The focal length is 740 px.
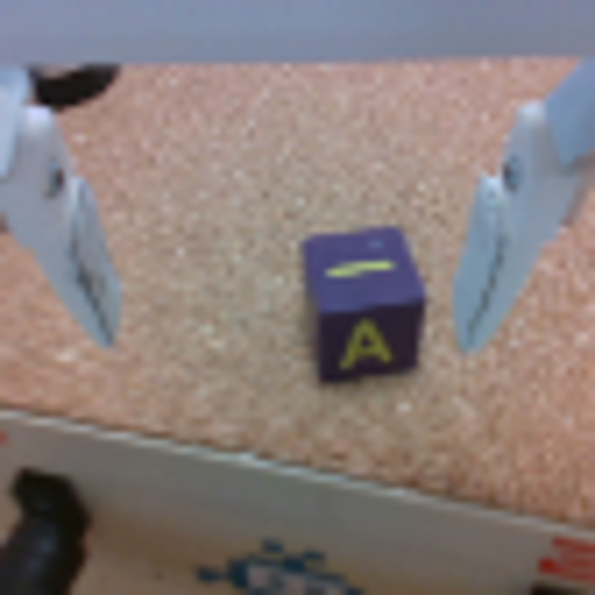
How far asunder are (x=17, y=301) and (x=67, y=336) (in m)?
0.028

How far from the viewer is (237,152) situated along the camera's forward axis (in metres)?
0.335

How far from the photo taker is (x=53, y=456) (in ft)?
0.869

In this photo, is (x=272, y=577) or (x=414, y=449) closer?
(x=414, y=449)

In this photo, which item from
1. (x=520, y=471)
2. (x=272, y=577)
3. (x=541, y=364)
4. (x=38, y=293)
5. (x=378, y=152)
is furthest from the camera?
(x=378, y=152)

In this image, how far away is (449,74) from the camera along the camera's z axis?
37.3 cm

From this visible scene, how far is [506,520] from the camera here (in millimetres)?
222

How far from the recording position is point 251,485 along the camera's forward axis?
245 mm

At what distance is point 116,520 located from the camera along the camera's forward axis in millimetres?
300

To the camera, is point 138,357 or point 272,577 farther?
point 272,577

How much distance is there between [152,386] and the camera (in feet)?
0.820

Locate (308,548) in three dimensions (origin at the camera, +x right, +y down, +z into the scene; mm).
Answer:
(1, 93, 277)

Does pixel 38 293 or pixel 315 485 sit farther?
pixel 38 293

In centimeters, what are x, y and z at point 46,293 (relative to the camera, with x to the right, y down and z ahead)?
(-9.6, -0.2, 27.9)

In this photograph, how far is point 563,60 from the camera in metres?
0.379

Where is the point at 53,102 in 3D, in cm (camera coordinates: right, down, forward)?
(-12.0, -9.4, 35.9)

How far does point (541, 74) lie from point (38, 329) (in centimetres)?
26.5

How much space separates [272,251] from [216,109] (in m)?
0.103

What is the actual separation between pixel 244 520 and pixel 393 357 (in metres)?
0.083

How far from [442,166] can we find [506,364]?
0.108 metres

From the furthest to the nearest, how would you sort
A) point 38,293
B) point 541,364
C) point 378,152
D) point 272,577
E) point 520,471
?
point 378,152, point 272,577, point 38,293, point 541,364, point 520,471

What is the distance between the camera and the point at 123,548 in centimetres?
32.3

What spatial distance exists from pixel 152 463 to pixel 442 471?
96 millimetres
